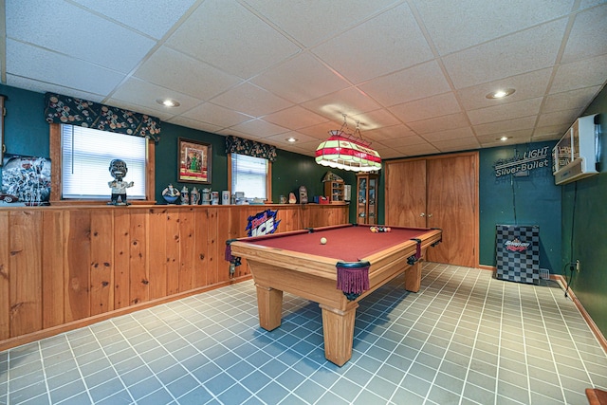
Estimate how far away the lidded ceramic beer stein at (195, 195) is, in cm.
379.5
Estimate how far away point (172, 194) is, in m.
3.516
